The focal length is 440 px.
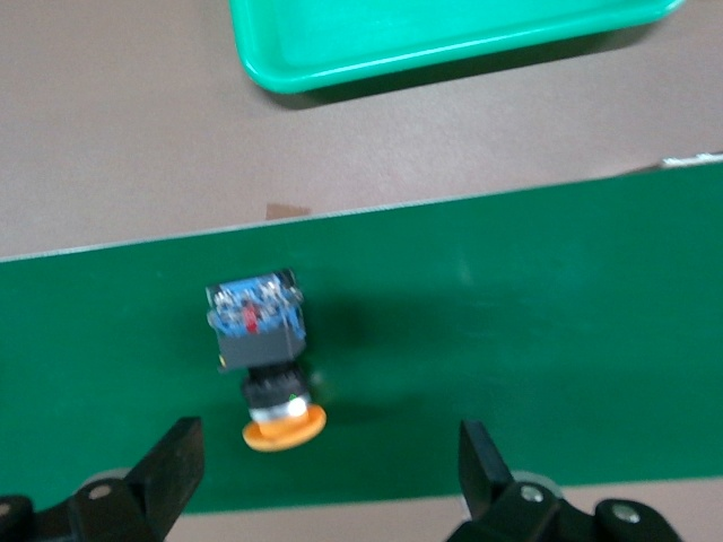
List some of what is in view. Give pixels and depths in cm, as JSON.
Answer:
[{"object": "button", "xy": [263, 338], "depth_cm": 18.3}]

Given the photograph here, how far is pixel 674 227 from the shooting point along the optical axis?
0.199m

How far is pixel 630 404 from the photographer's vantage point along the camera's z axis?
208mm

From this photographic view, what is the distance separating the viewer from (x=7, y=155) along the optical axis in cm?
29.7

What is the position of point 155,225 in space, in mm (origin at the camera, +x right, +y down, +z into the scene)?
(-141, -32, 293)

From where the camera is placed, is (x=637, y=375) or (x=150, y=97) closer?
(x=637, y=375)

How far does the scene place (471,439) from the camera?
13.3 centimetres

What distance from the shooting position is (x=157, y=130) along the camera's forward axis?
0.939 feet

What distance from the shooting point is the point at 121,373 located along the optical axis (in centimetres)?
22.6

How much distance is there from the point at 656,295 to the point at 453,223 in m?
0.101

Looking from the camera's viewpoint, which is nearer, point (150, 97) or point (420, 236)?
point (420, 236)

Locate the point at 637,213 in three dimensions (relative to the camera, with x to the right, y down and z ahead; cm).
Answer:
(12.6, -2.7, 19.9)

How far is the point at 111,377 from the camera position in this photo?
227mm

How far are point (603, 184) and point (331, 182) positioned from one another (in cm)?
15.5

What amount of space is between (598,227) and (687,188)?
0.139 ft

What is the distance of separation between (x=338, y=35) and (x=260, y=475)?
0.259 metres

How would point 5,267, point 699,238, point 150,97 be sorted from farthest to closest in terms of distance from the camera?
point 150,97
point 5,267
point 699,238

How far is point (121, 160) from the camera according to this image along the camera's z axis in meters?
0.291
